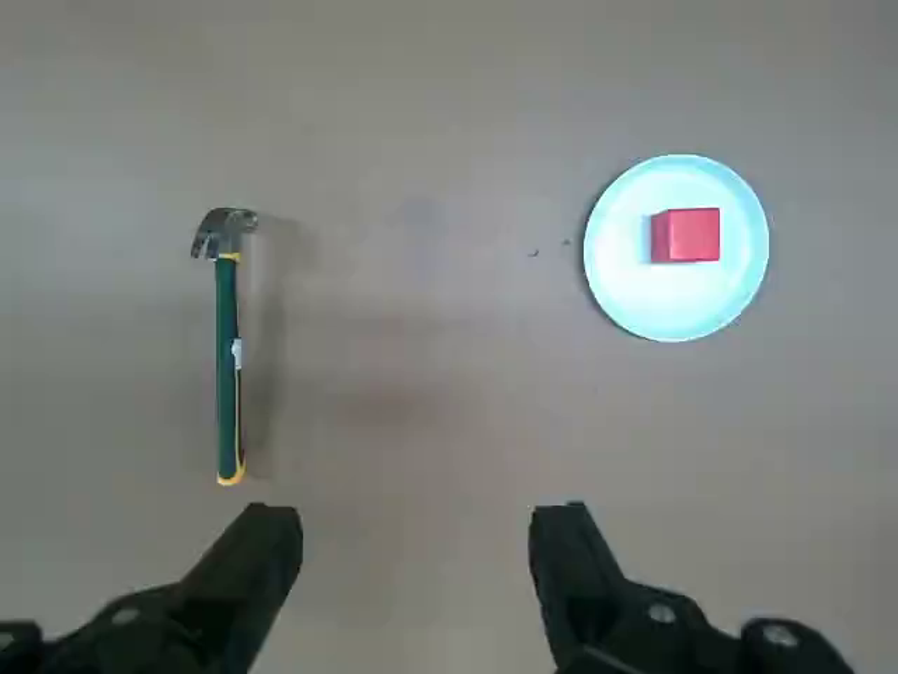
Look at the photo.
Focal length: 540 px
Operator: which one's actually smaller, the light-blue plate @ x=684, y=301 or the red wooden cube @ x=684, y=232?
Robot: The red wooden cube
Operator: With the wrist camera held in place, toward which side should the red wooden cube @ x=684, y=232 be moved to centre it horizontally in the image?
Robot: Left
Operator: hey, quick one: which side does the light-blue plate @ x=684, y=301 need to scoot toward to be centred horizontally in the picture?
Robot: Left
